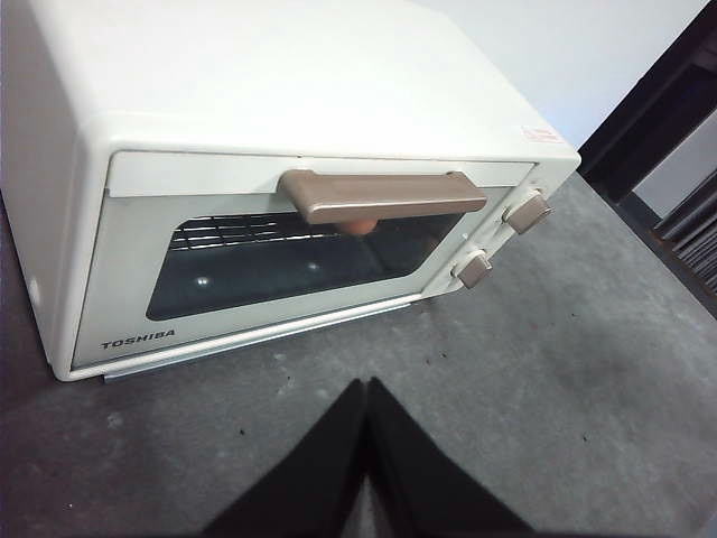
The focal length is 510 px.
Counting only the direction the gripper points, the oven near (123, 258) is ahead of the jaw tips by 114 millimeters.
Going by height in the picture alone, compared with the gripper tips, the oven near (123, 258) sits higher.
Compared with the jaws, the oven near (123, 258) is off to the left.
